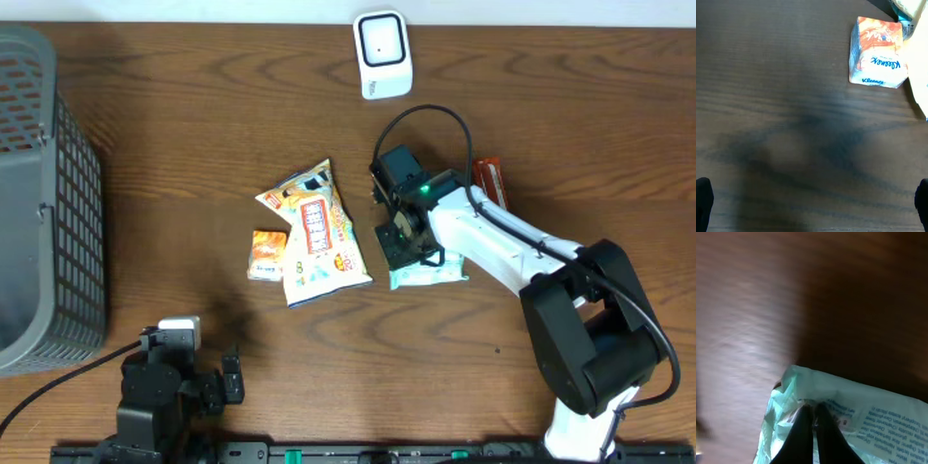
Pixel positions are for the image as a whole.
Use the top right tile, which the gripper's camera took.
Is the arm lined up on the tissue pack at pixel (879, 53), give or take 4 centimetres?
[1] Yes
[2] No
[2] No
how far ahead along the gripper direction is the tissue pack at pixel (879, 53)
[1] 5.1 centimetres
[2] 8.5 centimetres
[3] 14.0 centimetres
[3] 14.0 centimetres
